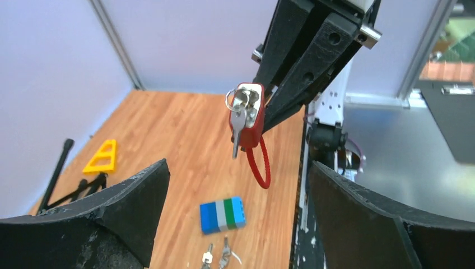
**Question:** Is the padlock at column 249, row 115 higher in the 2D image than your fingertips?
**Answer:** yes

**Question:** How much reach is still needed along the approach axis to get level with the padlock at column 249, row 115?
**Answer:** 1.9 cm

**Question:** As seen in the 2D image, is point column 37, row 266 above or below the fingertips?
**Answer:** below

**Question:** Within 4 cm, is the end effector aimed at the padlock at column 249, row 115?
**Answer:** yes

